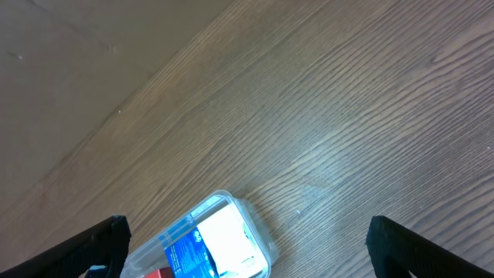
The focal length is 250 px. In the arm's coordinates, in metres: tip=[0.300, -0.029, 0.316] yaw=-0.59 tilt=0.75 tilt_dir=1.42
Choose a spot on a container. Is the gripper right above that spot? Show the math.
Container: at (147, 259)
Spot straight below the gripper: (322, 206)
Error right in the image ≈ -0.315 m
Error up in the image ≈ -0.100 m
Image right, in the arm's axes = (cos(yaw), sin(yaw)) = (cos(-0.59), sin(-0.59)) = (0.831, -0.556)
Image up, in the arm's axes = (-sin(yaw), cos(yaw)) = (0.556, 0.831)
Move = error right * image right + error up * image up = -0.315 * (0.831, -0.556) + (-0.100) * (0.556, 0.831) = (-0.317, 0.092) m
New position = tip + move = (0.300, -0.029) + (-0.317, 0.092) = (-0.017, 0.063) m
Length of the move = sqrt((-0.317)^2 + 0.092^2) = 0.330 m
Lined up (within 0.02 m)? 0.330 >= 0.02, so no
